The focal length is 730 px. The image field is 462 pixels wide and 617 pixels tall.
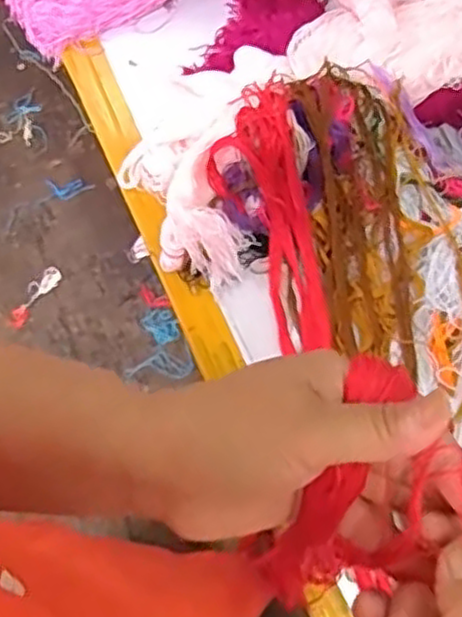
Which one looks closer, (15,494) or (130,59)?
(15,494)

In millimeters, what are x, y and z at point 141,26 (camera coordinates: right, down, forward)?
(-103, -322, 808)

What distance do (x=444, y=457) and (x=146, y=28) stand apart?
65.5cm

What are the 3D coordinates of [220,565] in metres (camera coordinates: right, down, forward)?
(-0.006, 0.222, 0.700)

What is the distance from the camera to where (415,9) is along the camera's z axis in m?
0.78

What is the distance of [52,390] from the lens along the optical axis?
0.32m

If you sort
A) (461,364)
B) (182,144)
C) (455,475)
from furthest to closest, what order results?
(182,144) > (461,364) > (455,475)

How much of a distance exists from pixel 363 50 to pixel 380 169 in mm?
146

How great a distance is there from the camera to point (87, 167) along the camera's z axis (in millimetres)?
1492

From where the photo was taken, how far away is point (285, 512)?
33.4cm

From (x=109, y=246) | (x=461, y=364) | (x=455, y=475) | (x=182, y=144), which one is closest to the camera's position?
(x=455, y=475)

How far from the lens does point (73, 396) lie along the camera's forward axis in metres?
0.32

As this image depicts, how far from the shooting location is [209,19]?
80.3 cm

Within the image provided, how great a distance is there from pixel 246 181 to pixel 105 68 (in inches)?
9.06

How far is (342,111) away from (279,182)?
0.295ft

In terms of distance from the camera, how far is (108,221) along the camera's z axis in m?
1.45

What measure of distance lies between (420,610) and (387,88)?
51.3 centimetres

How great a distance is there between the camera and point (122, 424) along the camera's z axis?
0.31m

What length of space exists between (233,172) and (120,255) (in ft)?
2.48

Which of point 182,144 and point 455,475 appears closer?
point 455,475

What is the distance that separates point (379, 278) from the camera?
67.8 centimetres

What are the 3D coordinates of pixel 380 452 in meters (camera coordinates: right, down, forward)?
(0.060, 0.056, 0.300)
